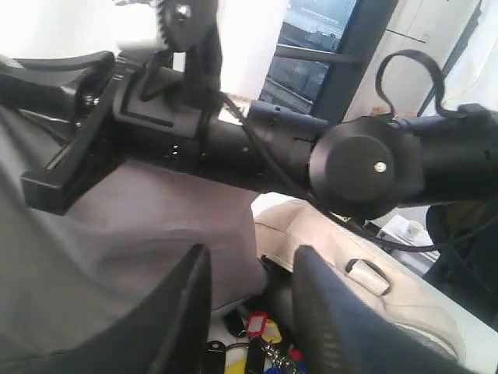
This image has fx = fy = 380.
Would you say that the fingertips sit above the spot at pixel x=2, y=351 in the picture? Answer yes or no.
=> Yes.
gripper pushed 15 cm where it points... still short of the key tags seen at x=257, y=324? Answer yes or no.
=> Yes.
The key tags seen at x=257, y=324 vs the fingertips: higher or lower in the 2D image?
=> Lower.
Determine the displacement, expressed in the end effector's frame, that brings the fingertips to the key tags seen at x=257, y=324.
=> Right by 0.9 cm, down by 22.8 cm, forward by 22.7 cm.
